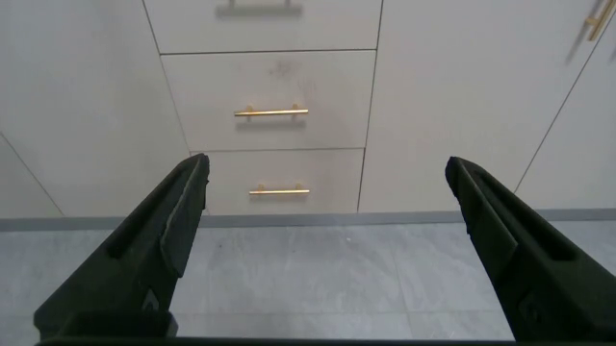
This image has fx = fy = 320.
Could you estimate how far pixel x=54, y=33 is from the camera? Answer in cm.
55.9
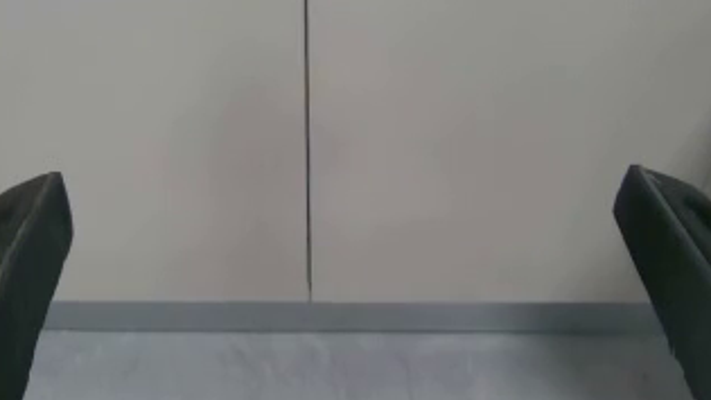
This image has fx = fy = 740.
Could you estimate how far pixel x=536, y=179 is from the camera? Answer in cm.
80.8
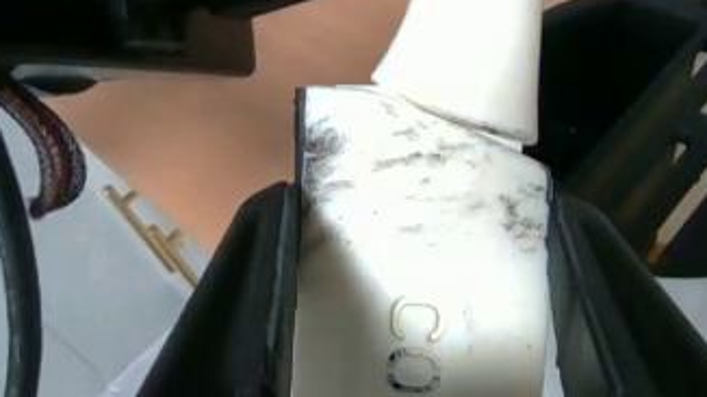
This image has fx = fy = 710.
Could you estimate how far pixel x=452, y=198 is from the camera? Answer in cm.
12.6
